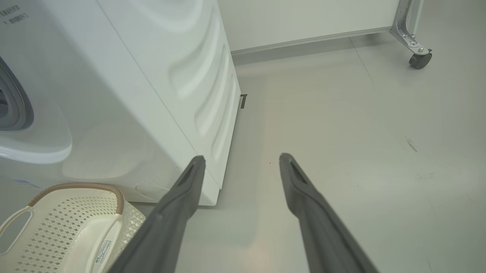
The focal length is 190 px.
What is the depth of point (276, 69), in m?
0.766
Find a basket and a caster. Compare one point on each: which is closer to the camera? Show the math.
Basket: pixel (75, 228), depth: about 46.7 cm
Caster: pixel (419, 60), depth: about 57.0 cm
Compare the depths: 46.7 < 57.0
Closer to the camera: basket
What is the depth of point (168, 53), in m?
0.277
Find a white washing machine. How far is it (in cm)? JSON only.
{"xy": [133, 95], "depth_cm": 21.2}
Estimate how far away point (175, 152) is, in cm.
28.7
